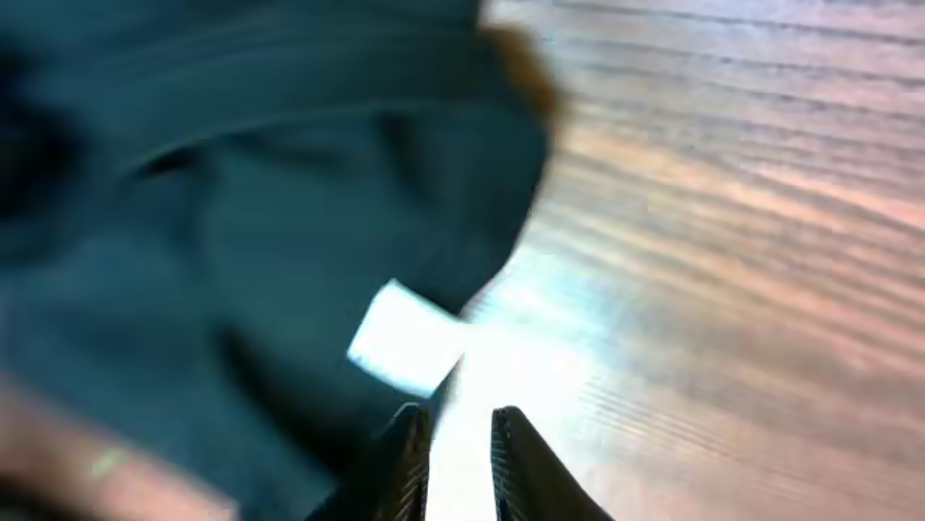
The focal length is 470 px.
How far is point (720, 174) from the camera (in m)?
0.141
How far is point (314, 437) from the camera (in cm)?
20.8
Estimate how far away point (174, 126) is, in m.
0.170
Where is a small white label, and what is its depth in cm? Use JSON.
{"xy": [406, 349], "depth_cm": 19.2}
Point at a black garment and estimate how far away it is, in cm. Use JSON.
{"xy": [299, 139], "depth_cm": 16.4}
